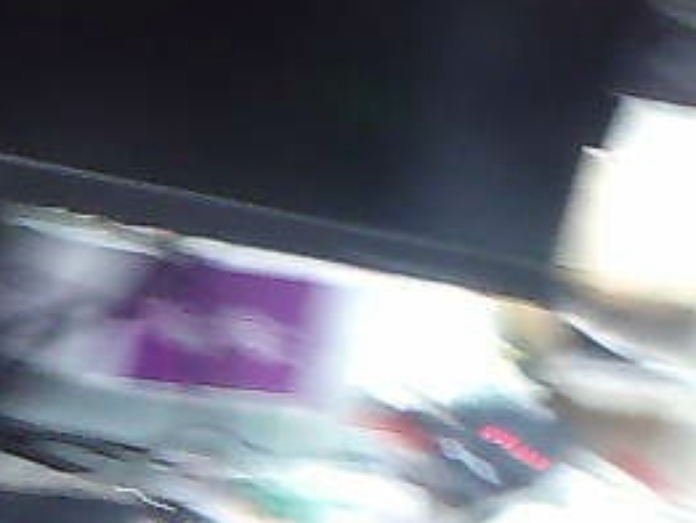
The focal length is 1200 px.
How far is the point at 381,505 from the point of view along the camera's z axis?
0.721m

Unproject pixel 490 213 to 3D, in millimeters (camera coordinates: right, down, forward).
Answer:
(53, -18, 453)

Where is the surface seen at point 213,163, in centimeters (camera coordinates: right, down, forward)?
(-4.9, -3.6, 44.8)

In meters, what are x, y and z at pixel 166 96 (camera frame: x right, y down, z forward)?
(-0.065, -0.059, 0.435)

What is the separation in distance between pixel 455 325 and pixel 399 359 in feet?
0.179

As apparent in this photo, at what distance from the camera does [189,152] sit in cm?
44.6

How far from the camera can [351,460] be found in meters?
0.730

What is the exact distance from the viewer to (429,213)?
1.489ft

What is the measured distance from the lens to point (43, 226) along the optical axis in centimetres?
63.1

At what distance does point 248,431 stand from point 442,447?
0.377ft

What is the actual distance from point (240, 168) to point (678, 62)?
0.457 meters

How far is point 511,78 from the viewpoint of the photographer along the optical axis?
1.394ft

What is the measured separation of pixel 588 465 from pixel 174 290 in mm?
293

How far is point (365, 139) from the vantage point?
440mm

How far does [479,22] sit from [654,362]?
1.422 ft

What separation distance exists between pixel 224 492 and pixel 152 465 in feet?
0.140

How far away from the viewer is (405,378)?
759 millimetres

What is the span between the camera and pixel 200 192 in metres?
0.454
